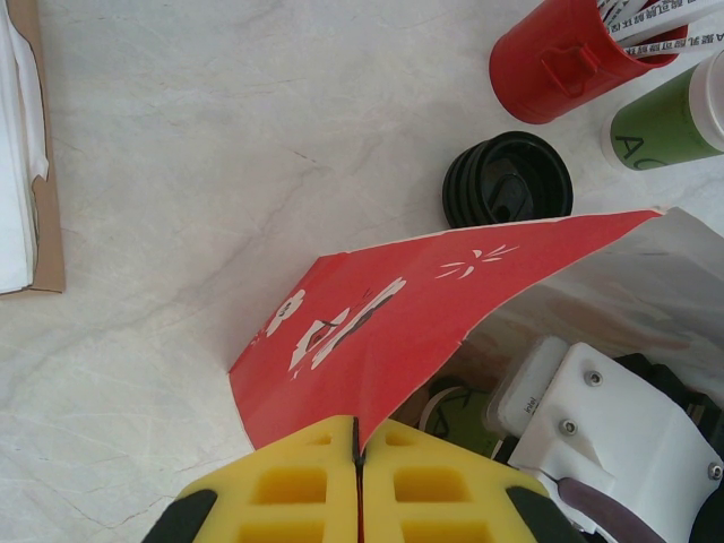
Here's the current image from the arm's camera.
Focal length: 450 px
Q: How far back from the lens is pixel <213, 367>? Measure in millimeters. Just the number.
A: 309
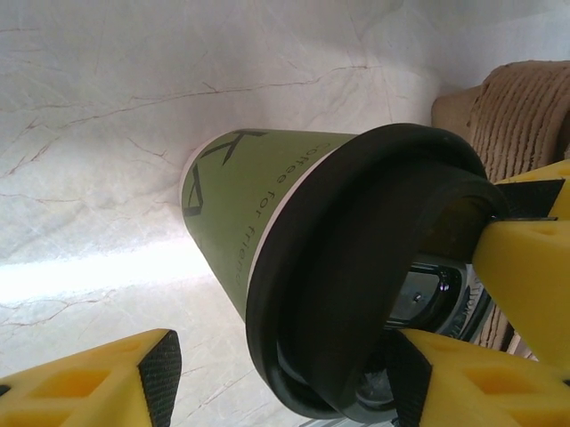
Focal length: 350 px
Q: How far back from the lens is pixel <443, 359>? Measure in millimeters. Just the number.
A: 70
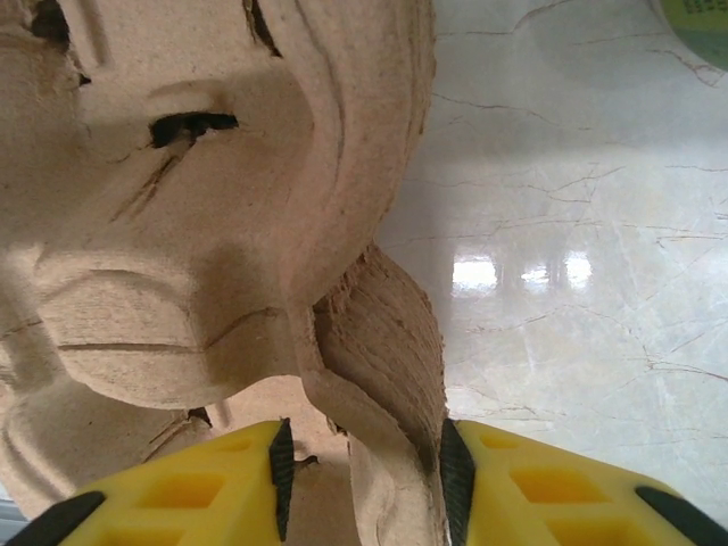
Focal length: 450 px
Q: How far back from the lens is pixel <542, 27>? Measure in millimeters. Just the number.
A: 127
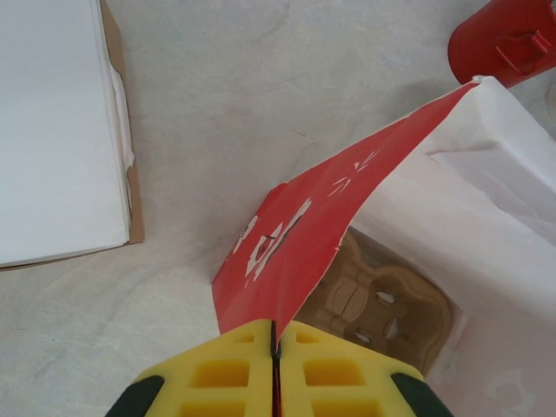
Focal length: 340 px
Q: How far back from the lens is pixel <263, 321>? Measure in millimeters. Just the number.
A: 87
